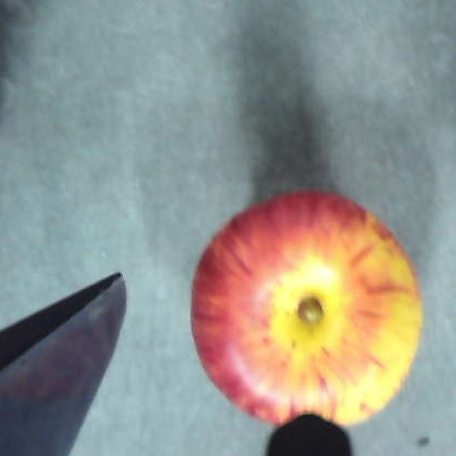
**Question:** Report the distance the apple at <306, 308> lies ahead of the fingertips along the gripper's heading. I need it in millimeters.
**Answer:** 7mm.

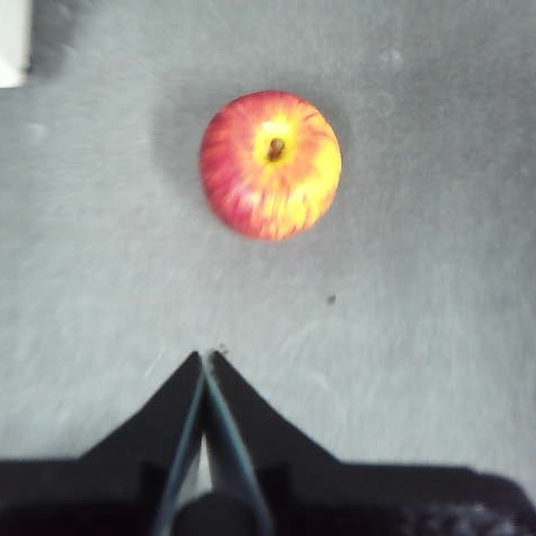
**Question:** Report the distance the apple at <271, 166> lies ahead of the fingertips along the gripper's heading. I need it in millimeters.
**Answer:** 129mm.

